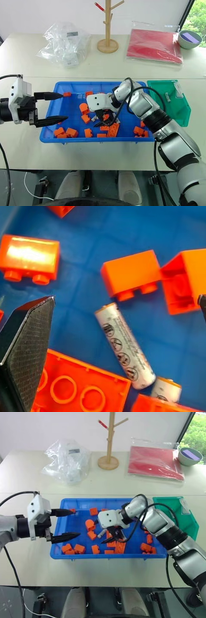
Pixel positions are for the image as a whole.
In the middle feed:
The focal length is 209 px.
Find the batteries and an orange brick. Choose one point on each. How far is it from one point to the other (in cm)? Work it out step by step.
Batteries: pixel (125, 345), depth ≈ 12.0 cm
Orange brick: pixel (76, 389), depth ≈ 10.8 cm
Gap in the image plane ≈ 3.4 cm
Depth gap = 12.0 − 10.8 = 1.2 cm
Total distance = √(gap in the image plane² + depth gap²) = √(3.4² + 1.2²) = 3.6 cm
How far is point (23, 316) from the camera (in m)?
0.07
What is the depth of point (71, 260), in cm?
14.1
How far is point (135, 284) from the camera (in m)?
0.12
